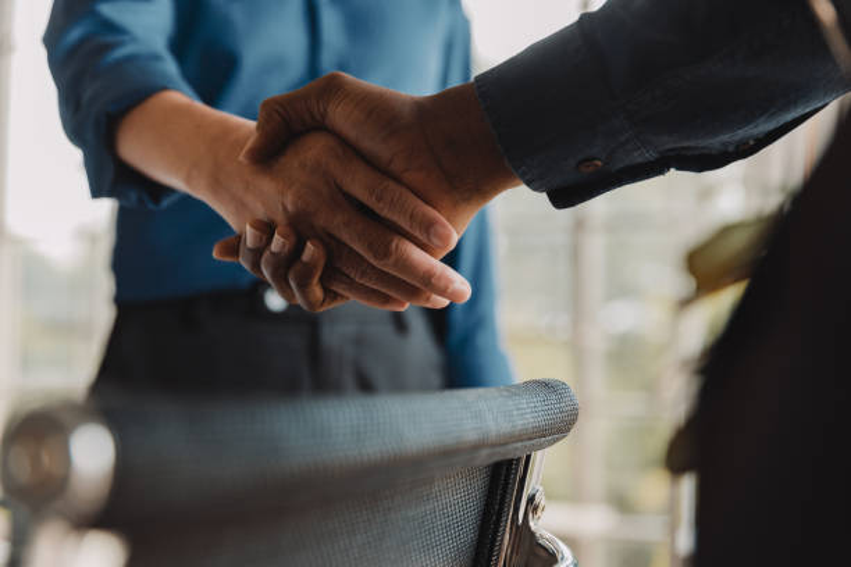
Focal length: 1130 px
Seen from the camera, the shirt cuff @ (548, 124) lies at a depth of 82.7 centimeters.
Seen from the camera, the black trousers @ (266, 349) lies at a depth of 106.4 centimeters.
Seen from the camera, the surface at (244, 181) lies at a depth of 91.3 centimeters.
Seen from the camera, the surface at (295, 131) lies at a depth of 90.3 centimeters.
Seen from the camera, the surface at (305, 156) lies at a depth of 89.3 centimeters.
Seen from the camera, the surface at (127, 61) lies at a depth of 98.6 centimeters.
